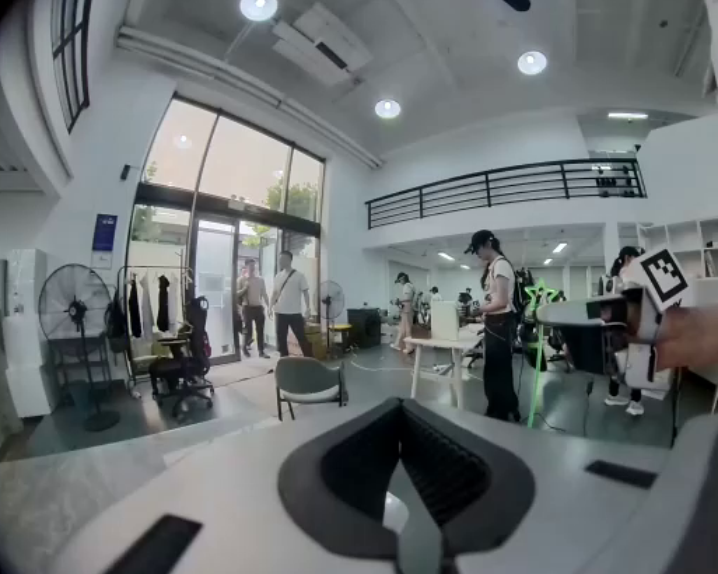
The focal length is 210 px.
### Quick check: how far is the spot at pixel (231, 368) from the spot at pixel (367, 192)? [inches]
The spot at pixel (231, 368) and the spot at pixel (367, 192) are 211.8 in apart.

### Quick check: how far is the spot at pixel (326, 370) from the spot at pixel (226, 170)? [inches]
The spot at pixel (326, 370) and the spot at pixel (226, 170) are 156.6 in apart.

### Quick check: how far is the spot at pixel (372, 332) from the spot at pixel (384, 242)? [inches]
The spot at pixel (372, 332) and the spot at pixel (384, 242) are 88.5 in apart.

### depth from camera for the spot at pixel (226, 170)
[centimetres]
From the viewpoint of this photo, the spot at pixel (226, 170) is 335.9 cm away.

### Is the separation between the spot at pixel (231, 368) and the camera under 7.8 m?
yes

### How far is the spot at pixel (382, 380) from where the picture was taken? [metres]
The spot at pixel (382, 380) lies at roughly 2.756 m from the camera.

